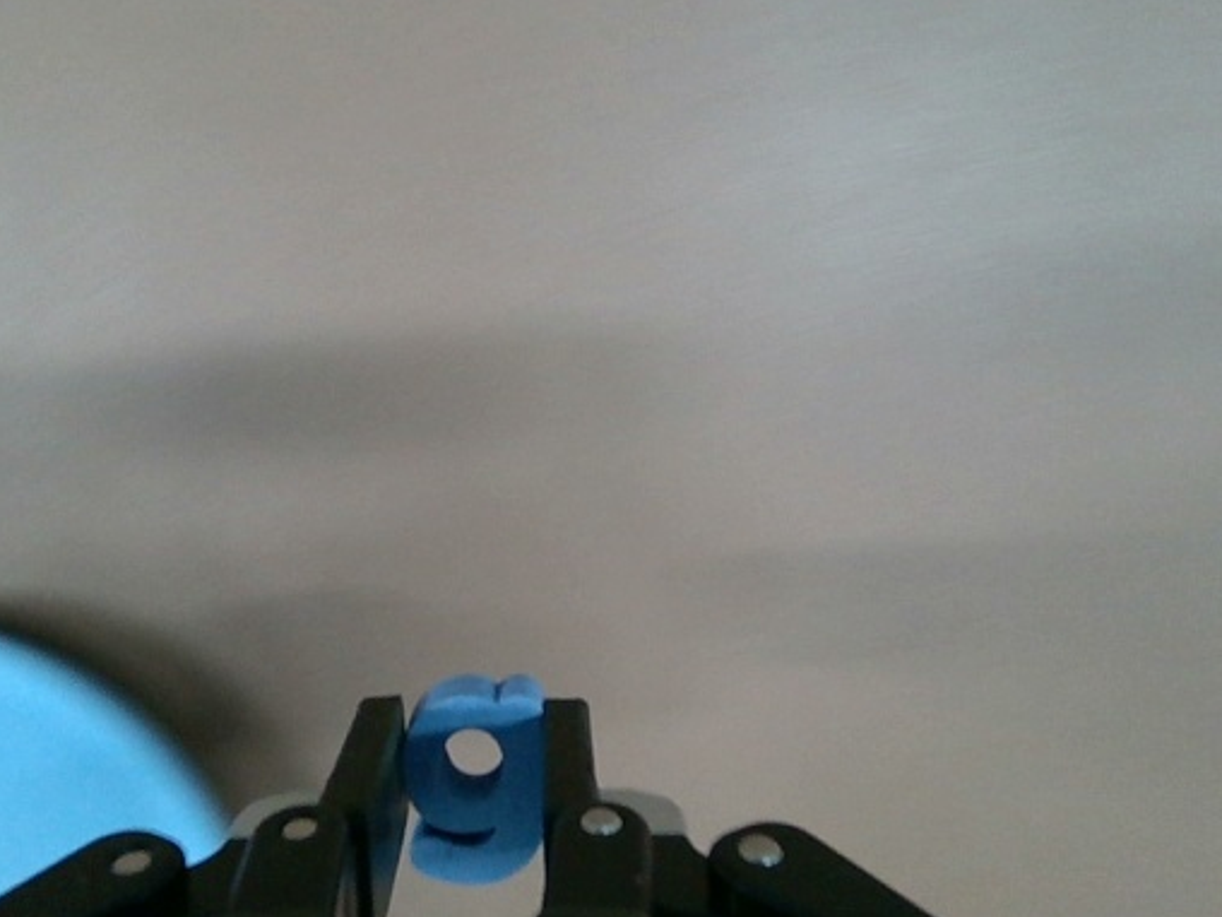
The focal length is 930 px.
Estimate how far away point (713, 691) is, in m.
0.26
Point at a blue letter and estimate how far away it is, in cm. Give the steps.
Location: (467, 778)
Opposite edges: (473, 677), (473, 884)
Apparent span = 884 - 677 = 207 px
Physical span ≈ 3.3 cm
Distance from the camera = focal length · physical span / apparent span = 930 · 3.3 / 207 = 14.8 cm
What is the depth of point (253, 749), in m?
0.27
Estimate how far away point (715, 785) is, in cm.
26.1
